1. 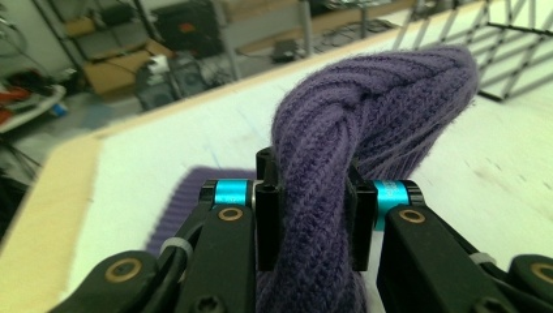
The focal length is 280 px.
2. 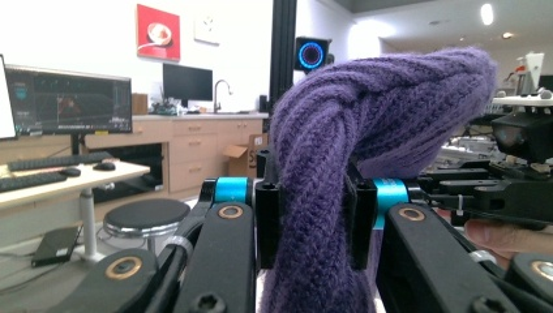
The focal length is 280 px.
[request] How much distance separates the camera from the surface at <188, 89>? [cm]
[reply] About 314.9 centimetres
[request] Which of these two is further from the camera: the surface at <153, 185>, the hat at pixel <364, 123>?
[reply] The surface at <153, 185>
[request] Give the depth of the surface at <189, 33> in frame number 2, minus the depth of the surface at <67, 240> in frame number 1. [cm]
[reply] 298.0 centimetres
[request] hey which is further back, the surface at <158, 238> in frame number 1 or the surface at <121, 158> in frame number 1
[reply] The surface at <121, 158> in frame number 1
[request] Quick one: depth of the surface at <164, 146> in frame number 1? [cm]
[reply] About 32.7 centimetres
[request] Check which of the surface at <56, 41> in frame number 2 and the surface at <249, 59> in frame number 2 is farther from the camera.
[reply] The surface at <249, 59> in frame number 2
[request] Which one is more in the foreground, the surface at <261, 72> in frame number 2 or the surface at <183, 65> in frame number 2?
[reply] The surface at <183, 65> in frame number 2
